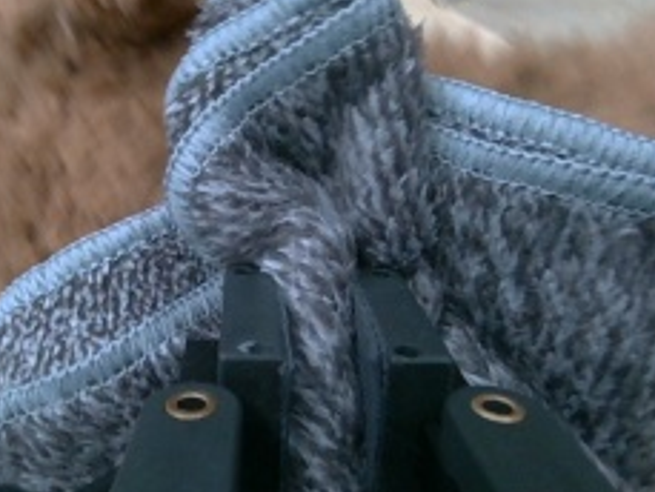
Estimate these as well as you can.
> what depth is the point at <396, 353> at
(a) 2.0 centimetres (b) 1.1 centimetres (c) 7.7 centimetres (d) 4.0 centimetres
(c)
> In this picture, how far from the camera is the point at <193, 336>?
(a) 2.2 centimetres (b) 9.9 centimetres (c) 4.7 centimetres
(b)
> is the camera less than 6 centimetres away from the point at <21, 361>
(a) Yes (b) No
(b)
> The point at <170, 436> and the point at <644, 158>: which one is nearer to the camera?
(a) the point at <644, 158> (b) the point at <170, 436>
(b)
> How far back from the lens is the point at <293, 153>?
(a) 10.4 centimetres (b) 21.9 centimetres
(a)
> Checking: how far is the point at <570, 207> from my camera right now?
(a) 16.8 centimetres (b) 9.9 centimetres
(b)
